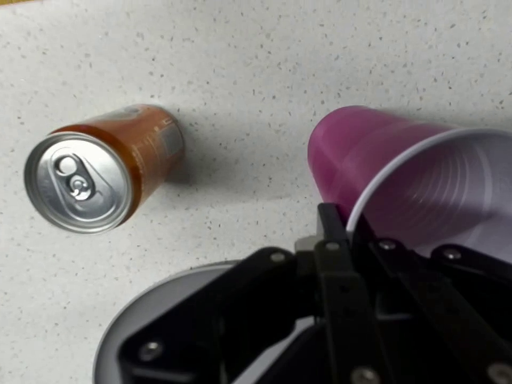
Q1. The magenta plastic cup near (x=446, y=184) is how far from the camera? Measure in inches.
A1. 7.4 inches

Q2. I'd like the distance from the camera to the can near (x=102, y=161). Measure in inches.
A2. 7.5 inches

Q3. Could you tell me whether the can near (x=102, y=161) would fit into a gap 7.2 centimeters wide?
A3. yep

